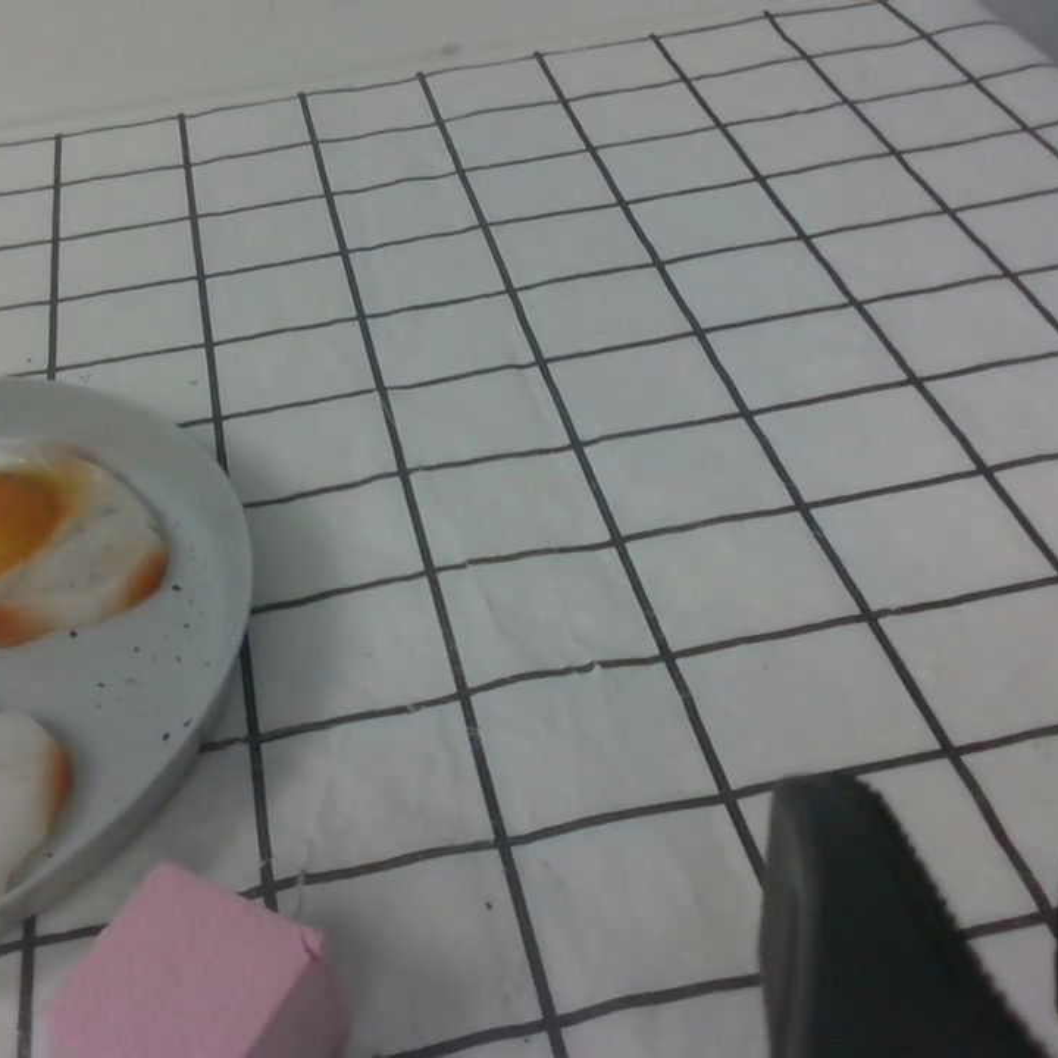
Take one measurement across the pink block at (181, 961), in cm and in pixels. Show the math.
Physical span: about 4.1 cm
Endpoints: (81, 961), (328, 961)
Span in pixels = 328 - 81 = 247 px
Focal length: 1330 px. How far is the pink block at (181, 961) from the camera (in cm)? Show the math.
Distance = focal length * physical span / span in pixels = 1330 * 4.1 / 247 = 22.1 cm
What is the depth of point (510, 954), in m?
0.252
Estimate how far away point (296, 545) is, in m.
0.341
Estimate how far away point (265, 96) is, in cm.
53.6
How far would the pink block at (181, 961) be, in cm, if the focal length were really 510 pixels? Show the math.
Distance = focal length * physical span / span in pixels = 510 * 4.1 / 247 = 8.5 cm
